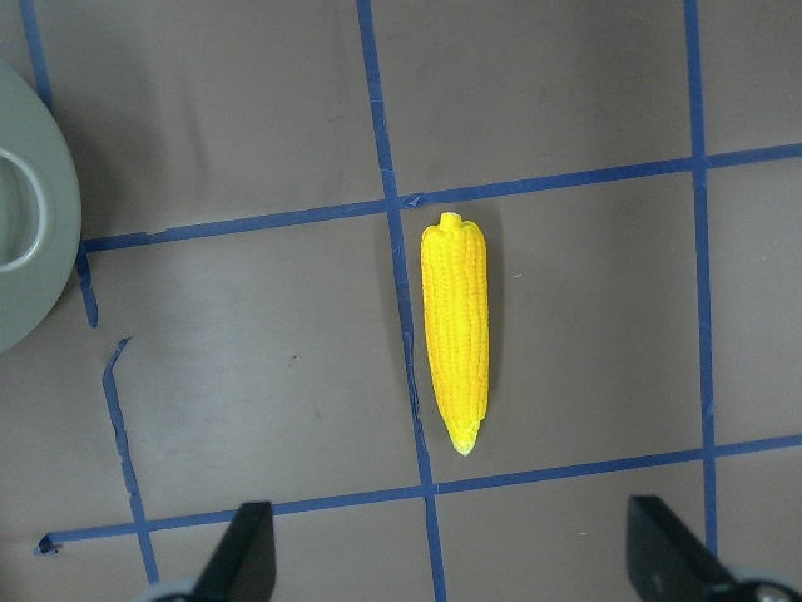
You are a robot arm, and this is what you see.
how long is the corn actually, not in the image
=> Approximately 186 mm.
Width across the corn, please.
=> About 45 mm across.
